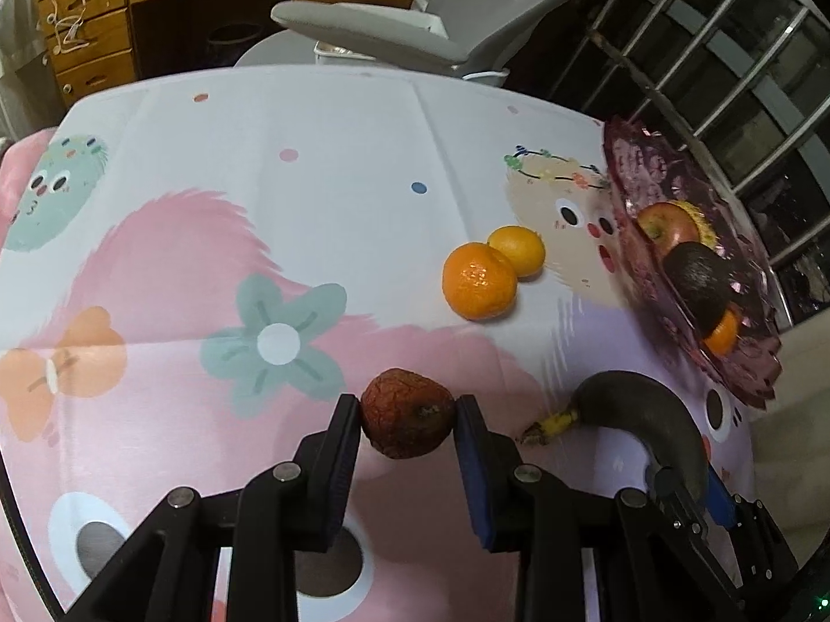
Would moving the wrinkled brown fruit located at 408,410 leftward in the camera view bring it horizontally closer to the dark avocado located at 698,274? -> no
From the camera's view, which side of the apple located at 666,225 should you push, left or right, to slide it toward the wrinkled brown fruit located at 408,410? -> right
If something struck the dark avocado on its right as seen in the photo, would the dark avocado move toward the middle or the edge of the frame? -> the middle
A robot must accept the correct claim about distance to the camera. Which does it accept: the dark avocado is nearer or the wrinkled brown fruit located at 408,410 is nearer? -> the wrinkled brown fruit is nearer
